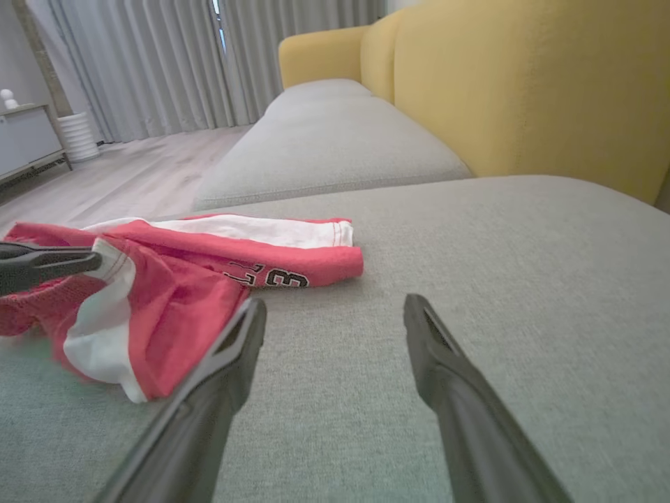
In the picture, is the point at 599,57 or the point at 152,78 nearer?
the point at 599,57

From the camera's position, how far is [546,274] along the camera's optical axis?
0.854 feet

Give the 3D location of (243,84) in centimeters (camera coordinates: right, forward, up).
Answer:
(-88.0, 342.2, 160.6)

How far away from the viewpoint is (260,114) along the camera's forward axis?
3541mm

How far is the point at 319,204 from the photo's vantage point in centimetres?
42.8

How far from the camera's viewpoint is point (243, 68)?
3363 millimetres

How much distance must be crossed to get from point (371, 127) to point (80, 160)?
9.931 ft

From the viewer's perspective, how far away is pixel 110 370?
0.609 feet

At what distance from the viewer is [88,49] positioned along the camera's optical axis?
10.519 ft

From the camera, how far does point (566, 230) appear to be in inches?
12.58

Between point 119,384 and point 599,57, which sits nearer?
point 119,384

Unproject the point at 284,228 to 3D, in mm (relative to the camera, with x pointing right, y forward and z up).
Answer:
(-42, 289, 19)

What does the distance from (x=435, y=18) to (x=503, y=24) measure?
0.415 m

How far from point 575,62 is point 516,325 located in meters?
0.491

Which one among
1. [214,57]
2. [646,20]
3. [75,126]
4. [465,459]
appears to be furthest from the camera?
[214,57]

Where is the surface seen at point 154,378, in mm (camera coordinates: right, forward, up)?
(-103, 189, -72)

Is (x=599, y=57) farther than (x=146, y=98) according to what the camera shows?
No

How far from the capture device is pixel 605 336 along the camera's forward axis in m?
0.206

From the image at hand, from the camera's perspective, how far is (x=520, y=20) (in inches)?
21.04

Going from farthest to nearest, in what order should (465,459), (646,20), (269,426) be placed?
(646,20) > (269,426) > (465,459)

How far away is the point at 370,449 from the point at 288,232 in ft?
0.584

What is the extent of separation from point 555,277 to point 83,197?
239.6cm

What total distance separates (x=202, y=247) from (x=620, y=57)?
635 millimetres
